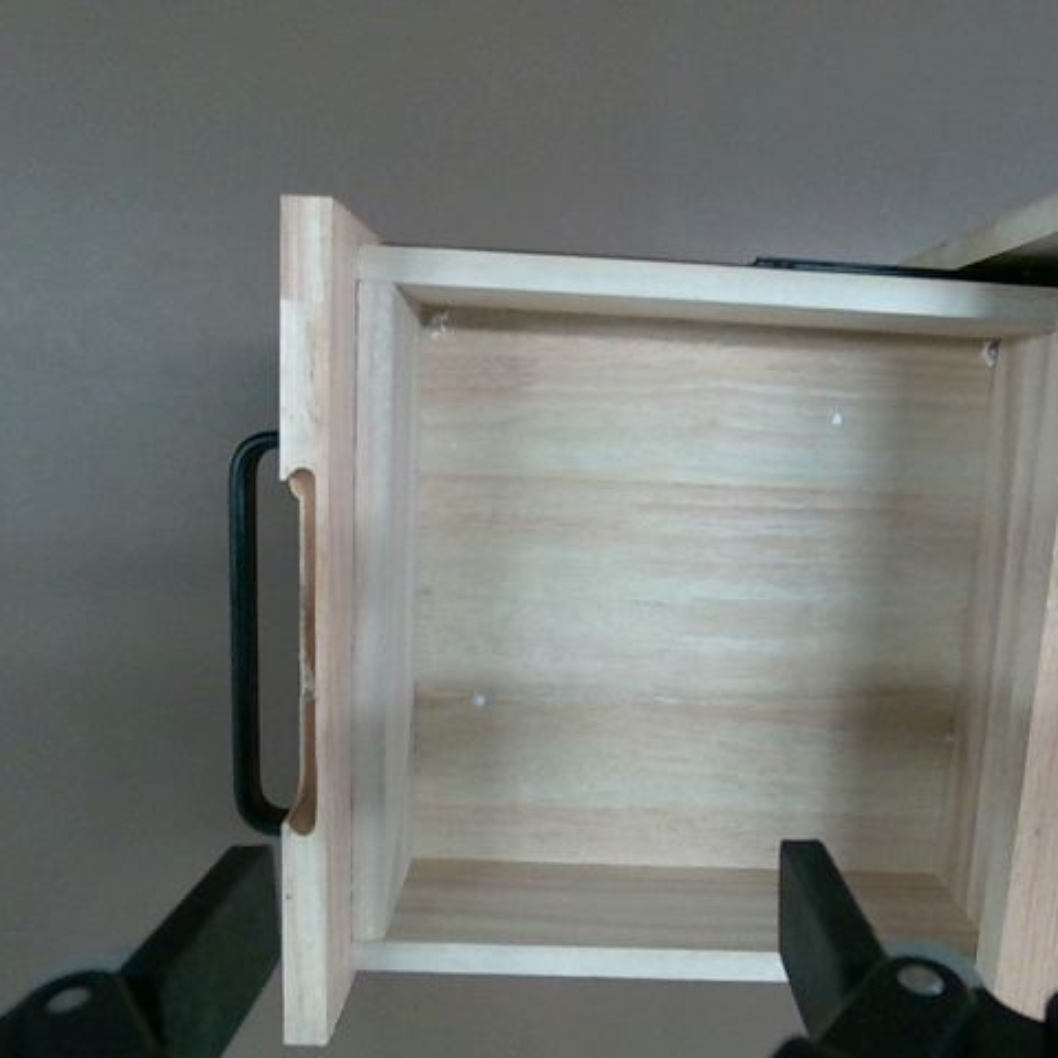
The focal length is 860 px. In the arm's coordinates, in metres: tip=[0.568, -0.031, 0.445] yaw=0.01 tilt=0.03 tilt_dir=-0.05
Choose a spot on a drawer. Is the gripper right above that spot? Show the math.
Drawer: at (691, 662)
Going straight down, the gripper lands at: (541, 571)
Error right in the picture ≈ 0.070 m
Error up in the picture ≈ -0.045 m
Picture right, in the arm's axes = (cos(yaw), sin(yaw)) = (cos(0.01), sin(0.01)) = (1.000, 0.010)
Picture up, in the arm's axes = (-sin(yaw), cos(yaw)) = (-0.010, 1.000)
Move = error right · picture right + error up · picture up = 0.070 · (1.000, 0.010) + (-0.045) · (-0.010, 1.000) = (0.070, -0.044) m
New position = tip + move = (0.568, -0.031) + (0.070, -0.044) = (0.638, -0.075) m
Length of the move = √(0.070² + (-0.044)²) = 0.083 m
Lined up (within 0.02 m)? 0.083 ≥ 0.02, so no
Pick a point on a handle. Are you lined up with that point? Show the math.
Handle: at (243, 640)
Going straight down, the gripper lands at: (541, 571)
Error right in the picture ≈ -0.118 m
Error up in the picture ≈ -0.016 m
Picture right, in the arm's axes = (cos(yaw), sin(yaw)) = (cos(0.01), sin(0.01)) = (1.000, 0.010)
Picture up, in the arm's axes = (-sin(yaw), cos(yaw)) = (-0.010, 1.000)
Move = error right · picture right + error up · picture up = -0.118 · (1.000, 0.010) + (-0.016) · (-0.010, 1.000) = (-0.118, -0.017) m
New position = tip + move = (0.568, -0.031) + (-0.118, -0.017) = (0.450, -0.048) m
Length of the move = √((-0.118)² + (-0.017)²) = 0.119 m
Lined up (within 0.02 m)? 0.119 ≥ 0.02, so no
